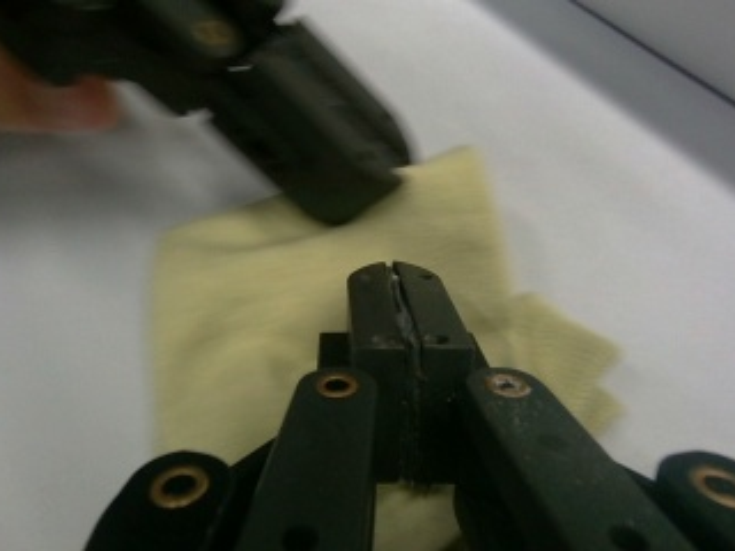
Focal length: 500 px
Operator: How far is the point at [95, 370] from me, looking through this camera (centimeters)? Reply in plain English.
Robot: The range from the camera to the point at [95, 370] is 12.3 cm.
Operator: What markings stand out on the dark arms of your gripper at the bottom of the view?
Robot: They have round, brass-coloured rings around holes or fasteners.
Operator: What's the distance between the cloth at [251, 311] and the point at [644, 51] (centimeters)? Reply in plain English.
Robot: The Euclidean distance from the cloth at [251, 311] to the point at [644, 51] measures 16.7 cm.
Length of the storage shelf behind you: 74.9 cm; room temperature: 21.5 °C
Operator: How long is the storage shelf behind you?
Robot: The storage shelf behind me is 74.9 cm long.
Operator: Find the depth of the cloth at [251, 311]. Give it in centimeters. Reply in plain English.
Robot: Relative to the camera, the cloth at [251, 311] sits at a depth of 10.2 cm.
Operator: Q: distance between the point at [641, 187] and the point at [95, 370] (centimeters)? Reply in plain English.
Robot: The real-world distance between the point at [641, 187] and the point at [95, 370] is approximately 15.9 cm.
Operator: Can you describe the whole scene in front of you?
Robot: My dark gripper is above a pale yellow cloth lying on a white surface. A second dark gripper reaches in from the upper left and is slightly blurred. Something skin-toned and out of focus shows at the left edge.
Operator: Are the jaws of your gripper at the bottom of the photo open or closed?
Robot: Closed, or very nearly
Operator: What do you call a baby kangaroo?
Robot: A joey
